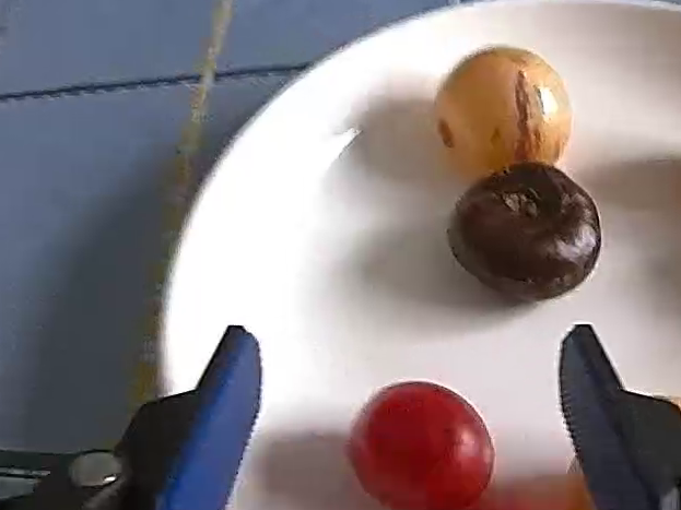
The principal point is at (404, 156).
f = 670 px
Q: Camera-frame coordinates of the dark chestnut (x right, y down, z forward), in m?
A: (0.031, 0.017, 0.178)
